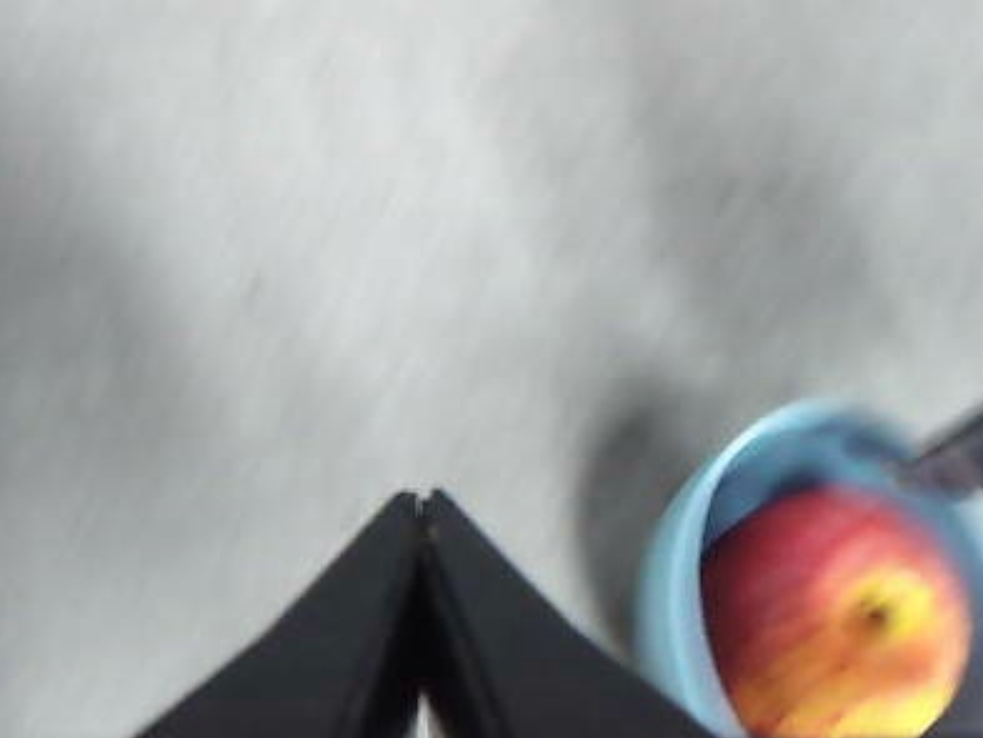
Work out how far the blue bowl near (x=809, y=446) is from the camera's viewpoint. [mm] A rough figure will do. Roughly 351 millimeters.
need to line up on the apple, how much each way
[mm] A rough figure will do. Right by 116 millimeters; down by 121 millimeters.
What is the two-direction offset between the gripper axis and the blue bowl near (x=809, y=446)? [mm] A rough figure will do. Right by 119 millimeters; down by 94 millimeters.
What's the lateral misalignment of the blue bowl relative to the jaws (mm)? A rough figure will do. Right by 119 millimeters.
